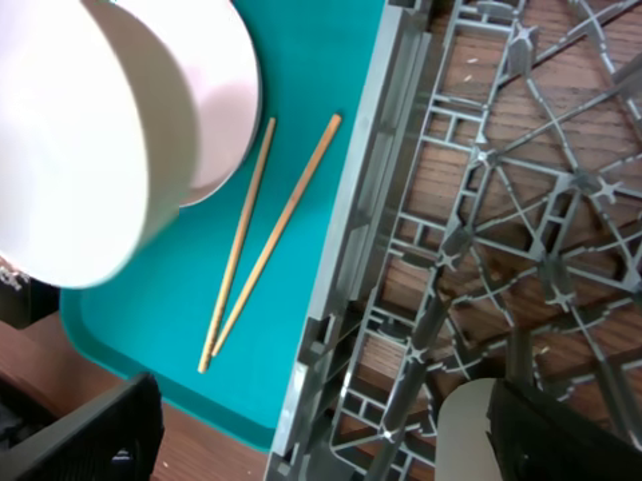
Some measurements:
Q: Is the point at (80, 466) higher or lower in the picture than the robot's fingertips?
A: Lower
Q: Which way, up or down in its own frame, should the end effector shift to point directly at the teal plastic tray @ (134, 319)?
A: Down
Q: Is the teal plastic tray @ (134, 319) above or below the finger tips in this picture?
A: Above
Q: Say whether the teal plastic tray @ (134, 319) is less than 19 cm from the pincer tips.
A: No
